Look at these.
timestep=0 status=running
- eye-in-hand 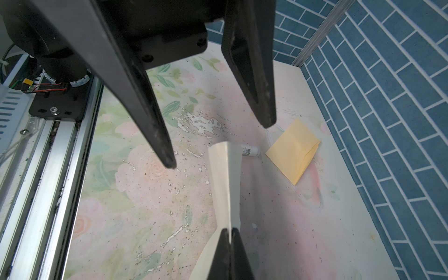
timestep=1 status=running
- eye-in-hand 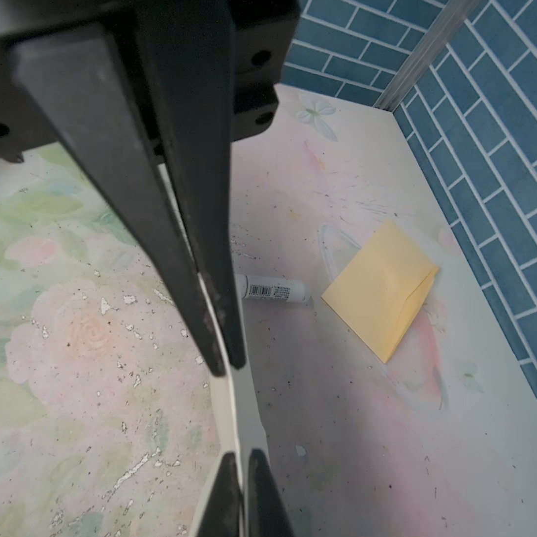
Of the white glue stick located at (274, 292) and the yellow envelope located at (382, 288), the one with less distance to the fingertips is the white glue stick.
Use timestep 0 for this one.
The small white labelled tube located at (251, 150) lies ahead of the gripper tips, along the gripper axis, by 0.28 meters.
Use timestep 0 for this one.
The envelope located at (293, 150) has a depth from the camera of 0.48 meters.
